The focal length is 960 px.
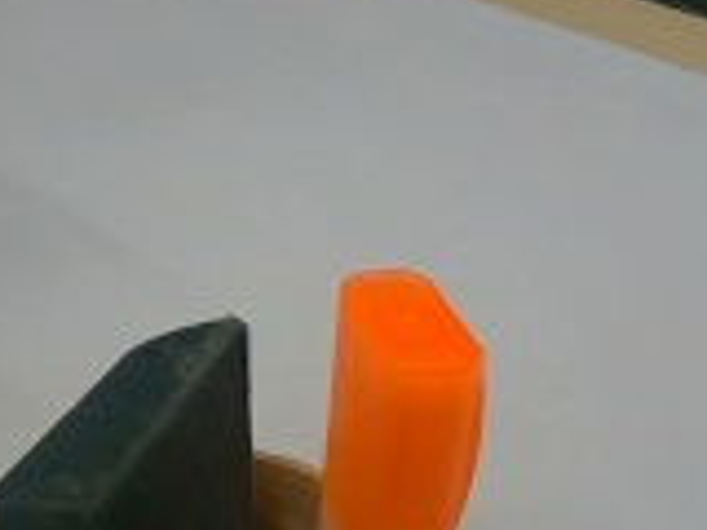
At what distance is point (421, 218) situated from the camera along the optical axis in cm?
35.3

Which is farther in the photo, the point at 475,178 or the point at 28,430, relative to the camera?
the point at 475,178

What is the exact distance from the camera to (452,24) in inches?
18.71

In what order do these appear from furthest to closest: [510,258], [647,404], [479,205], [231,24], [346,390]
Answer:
[231,24] > [479,205] > [510,258] > [647,404] > [346,390]

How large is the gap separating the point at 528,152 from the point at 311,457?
172 mm

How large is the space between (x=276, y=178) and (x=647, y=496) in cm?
19.5

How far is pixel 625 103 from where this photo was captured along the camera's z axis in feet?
1.334

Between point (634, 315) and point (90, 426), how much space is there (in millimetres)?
250

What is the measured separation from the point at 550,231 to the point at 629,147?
0.066 m

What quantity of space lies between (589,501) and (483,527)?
30 millimetres

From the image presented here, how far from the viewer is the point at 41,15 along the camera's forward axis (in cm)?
50.3

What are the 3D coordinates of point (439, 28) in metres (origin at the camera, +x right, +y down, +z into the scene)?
(0.043, -0.114, 0.470)

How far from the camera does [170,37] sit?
0.478 meters

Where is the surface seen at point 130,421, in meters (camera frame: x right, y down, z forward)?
(-0.018, 0.013, 0.079)

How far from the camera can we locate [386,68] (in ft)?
1.458

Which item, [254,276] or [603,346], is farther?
[254,276]

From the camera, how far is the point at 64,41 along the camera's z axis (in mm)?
479

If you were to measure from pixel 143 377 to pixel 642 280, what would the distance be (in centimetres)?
25.7

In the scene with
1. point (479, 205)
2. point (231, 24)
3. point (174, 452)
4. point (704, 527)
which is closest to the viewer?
point (174, 452)

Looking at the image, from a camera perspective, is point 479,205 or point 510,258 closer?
point 510,258

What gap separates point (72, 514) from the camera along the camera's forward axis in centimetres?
6.7

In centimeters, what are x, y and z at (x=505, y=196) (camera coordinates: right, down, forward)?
(5.8, -2.6, 36.0)

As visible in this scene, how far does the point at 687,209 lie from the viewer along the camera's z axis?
34.6 centimetres
